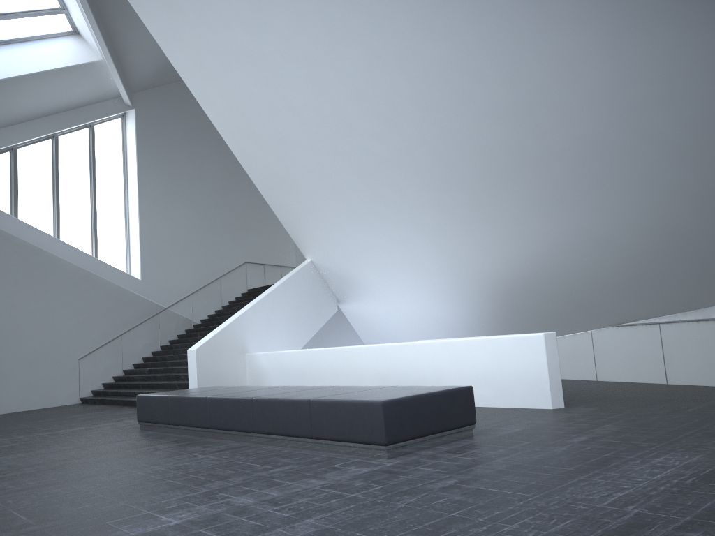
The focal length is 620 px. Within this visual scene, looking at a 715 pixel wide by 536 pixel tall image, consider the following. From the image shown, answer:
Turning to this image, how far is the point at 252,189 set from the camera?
1016 inches

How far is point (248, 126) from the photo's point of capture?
46.5 ft

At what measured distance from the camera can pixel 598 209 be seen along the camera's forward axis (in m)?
9.90

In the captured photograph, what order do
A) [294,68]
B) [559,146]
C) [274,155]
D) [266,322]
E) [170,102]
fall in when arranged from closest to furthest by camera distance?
[559,146] → [294,68] → [274,155] → [266,322] → [170,102]

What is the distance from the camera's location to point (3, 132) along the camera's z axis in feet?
55.8

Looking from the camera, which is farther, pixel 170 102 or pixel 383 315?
pixel 170 102

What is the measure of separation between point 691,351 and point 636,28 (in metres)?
6.01

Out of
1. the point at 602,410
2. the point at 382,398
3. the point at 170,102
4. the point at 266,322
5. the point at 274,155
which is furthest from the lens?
the point at 170,102

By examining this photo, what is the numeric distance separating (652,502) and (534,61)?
610cm

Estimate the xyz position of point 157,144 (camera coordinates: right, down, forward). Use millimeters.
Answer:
(-7004, -4315, 21680)

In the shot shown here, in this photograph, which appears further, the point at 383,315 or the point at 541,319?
the point at 383,315

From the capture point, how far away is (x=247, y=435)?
25.7ft

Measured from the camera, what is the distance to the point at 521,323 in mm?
14380

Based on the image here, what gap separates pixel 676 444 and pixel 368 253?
10.8 metres

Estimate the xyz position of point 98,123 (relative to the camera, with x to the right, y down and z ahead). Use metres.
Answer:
(-8.51, -4.76, 20.36)

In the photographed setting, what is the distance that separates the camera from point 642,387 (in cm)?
1085

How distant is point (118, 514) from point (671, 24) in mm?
7338

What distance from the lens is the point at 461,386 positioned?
701 centimetres

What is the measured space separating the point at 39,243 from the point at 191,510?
49.8 feet

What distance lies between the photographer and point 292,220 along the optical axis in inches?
669

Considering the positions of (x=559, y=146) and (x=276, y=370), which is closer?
(x=559, y=146)

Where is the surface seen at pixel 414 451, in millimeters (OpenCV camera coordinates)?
(583, 1885, 6345)

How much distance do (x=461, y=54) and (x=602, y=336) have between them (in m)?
6.78
